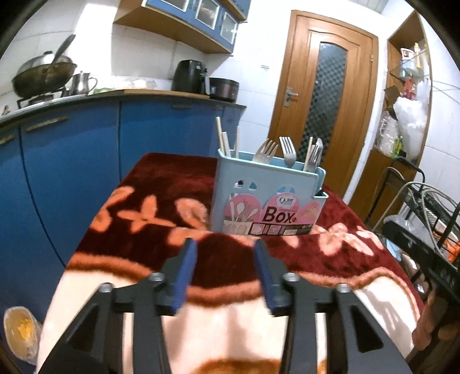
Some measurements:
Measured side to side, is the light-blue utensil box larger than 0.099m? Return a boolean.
True
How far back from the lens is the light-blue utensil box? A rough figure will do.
0.23m
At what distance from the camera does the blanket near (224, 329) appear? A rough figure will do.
0.14m
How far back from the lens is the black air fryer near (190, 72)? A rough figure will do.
0.99m
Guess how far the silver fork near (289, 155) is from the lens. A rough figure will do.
0.29m
